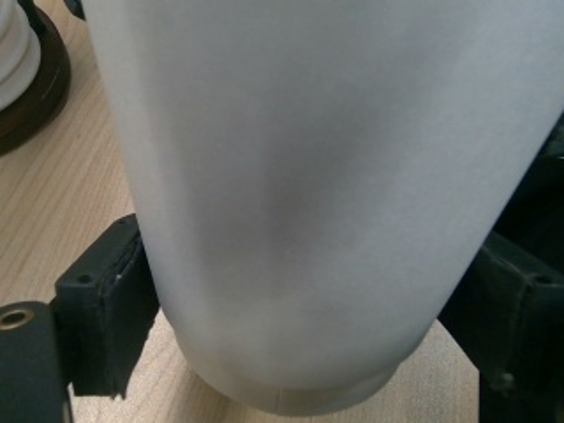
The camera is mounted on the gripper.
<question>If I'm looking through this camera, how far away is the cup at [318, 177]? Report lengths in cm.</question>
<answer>4.6 cm</answer>
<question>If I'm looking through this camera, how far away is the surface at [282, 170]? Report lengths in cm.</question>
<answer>4.5 cm</answer>
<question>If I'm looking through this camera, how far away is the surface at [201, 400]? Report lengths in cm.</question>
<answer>13.4 cm</answer>
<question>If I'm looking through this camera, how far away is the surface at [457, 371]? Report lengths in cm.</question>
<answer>15.2 cm</answer>
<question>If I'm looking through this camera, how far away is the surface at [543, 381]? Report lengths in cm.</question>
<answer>7.3 cm</answer>
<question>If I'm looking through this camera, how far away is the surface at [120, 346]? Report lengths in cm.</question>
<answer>6.9 cm</answer>
